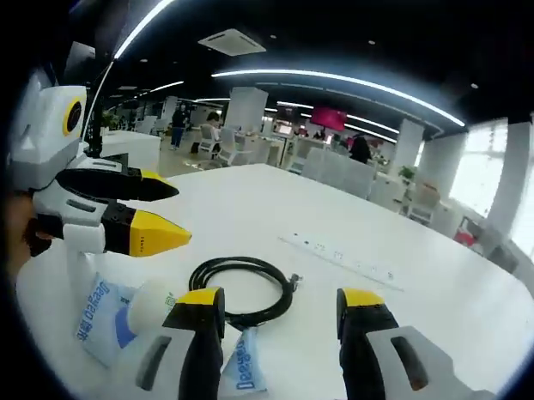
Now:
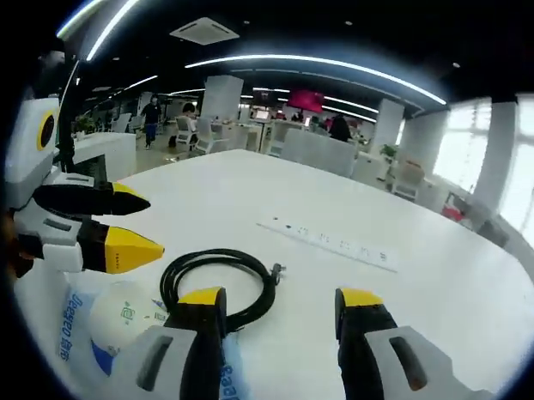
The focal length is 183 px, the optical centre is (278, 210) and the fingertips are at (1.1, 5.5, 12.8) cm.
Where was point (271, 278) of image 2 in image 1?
[289, 286]
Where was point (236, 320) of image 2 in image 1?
[258, 317]
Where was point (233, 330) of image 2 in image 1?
[255, 325]
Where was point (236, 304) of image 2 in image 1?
[256, 305]
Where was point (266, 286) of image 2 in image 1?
[285, 292]
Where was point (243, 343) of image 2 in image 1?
[261, 338]
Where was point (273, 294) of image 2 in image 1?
[290, 299]
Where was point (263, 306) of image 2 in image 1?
[281, 308]
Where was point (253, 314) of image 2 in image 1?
[272, 314]
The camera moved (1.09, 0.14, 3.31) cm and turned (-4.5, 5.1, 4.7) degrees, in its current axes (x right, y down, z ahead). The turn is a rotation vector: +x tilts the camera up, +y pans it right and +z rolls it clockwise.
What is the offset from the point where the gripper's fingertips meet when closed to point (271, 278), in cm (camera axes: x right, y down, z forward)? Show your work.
Match in image 1: (289, 286)
Lens distortion: too large to triangulate
Depth ≈ 20.6 cm
Right of the camera ≈ -0.8 cm
Down from the camera ≈ 8.1 cm
Offset = (right, down, depth) − fingertips = (-0.8, 8.1, 20.6) − (1.1, 5.5, 12.8) = (-1.9, 2.6, 7.8) cm
Between the fingers? no
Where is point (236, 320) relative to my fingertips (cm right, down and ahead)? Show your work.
Match in image 1: (258, 317)
Lens distortion: noticeable, but triangulation still works here
Corrected for the turn = (258, 317) rotated by (4.5, -5.1, -4.7) degrees = (251, 301)
Shift in y = 301 − 320 = -19 px
Pixels from centre = 301 − 210 = 91 px
Depth = (focal length × move down − pixels from centre × move ahead) / shift = (183 × 0.14 − 91 × 3.31) / (-19) = (25.62 − 301.21) / (-19) = -275.59 / (-19) = 14.5 cm
Right of the camera ≈ -3.9 cm
Down from the camera ≈ 10.4 cm
Offset = (right, down, depth) − fingertips = (-3.9, 10.4, 14.5) − (1.1, 5.5, 12.8) = (-5.0, 4.9, 1.7) cm
Between the fingers? no
